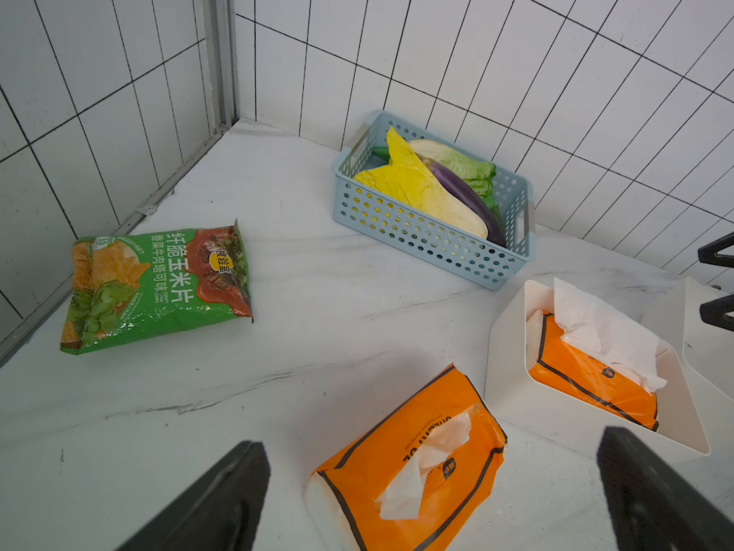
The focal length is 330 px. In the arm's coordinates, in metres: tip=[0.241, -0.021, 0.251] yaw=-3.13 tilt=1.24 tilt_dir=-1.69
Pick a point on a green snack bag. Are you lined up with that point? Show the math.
Green snack bag: at (152, 283)
Spot straight below the gripper: (307, 542)
Gap right in the picture ≈ -0.178 m
Gap up in the picture ≈ 0.165 m
Picture right, in the arm's axes = (cos(yaw), sin(yaw)) = (cos(-3.13), sin(-3.13)) = (-1.000, -0.012)
Picture up, in the arm's axes = (-sin(yaw), cos(yaw)) = (0.012, -1.000)
Move = gap right × picture right + gap up × picture up = -0.178 × (-1.000, -0.012) + 0.165 × (0.012, -1.000) = (0.180, -0.163) m
New position = tip + move = (0.241, -0.021) + (0.180, -0.163) = (0.421, -0.184) m
Distance to move = √(0.180² + (-0.163)²) = 0.243 m
Lined up (within 0.02 m)? 0.243 ≥ 0.02, so no
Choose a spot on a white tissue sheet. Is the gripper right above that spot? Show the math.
White tissue sheet: at (602, 332)
Spot straight below the gripper: (307, 542)
Gap right in the picture ≈ 0.265 m
Gap up in the picture ≈ 0.168 m
Picture right, in the arm's axes = (cos(yaw), sin(yaw)) = (cos(-3.13), sin(-3.13)) = (-1.000, -0.012)
Picture up, in the arm's axes = (-sin(yaw), cos(yaw)) = (0.012, -1.000)
Move = gap right × picture right + gap up × picture up = 0.265 × (-1.000, -0.012) + 0.168 × (0.012, -1.000) = (-0.263, -0.171) m
New position = tip + move = (0.241, -0.021) + (-0.263, -0.171) = (-0.022, -0.192) m
Distance to move = √((-0.263)² + (-0.171)²) = 0.314 m
Lined up (within 0.02 m)? 0.314 ≥ 0.02, so no
